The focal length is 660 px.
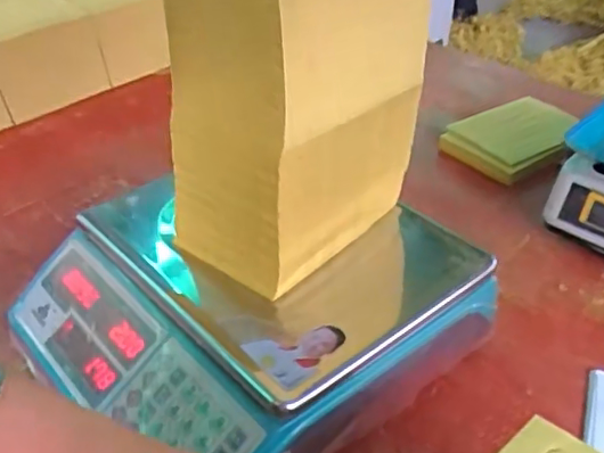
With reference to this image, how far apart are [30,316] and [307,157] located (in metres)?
0.291

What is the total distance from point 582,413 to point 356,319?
203 millimetres

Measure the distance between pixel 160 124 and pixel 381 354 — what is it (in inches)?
21.58

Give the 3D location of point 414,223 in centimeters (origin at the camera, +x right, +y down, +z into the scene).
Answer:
(10.1, -0.2, 59.5)

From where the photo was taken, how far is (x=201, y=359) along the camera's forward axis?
0.476 meters

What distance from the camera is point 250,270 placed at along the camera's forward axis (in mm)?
507

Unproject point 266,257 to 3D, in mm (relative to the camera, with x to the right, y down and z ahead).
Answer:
(-27, 24, 492)

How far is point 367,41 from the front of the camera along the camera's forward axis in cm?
48.6

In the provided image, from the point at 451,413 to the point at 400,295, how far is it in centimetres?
12.6

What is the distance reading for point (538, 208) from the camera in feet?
2.447

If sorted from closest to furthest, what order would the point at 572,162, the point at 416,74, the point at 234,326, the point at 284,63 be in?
the point at 284,63 < the point at 234,326 < the point at 416,74 < the point at 572,162

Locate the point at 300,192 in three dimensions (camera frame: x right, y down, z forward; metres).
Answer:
(-0.001, -0.023, 0.477)

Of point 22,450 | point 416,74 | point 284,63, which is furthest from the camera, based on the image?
point 416,74

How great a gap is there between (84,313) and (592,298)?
18.88 inches

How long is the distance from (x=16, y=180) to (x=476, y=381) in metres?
0.598

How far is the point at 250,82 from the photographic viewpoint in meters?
0.459

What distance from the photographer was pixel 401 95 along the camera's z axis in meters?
0.522

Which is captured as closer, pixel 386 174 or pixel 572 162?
pixel 386 174

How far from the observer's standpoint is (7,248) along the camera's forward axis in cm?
72.1

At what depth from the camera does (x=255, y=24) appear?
16.83 inches

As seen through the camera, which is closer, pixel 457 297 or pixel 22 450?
pixel 22 450

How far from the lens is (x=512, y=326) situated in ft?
2.009
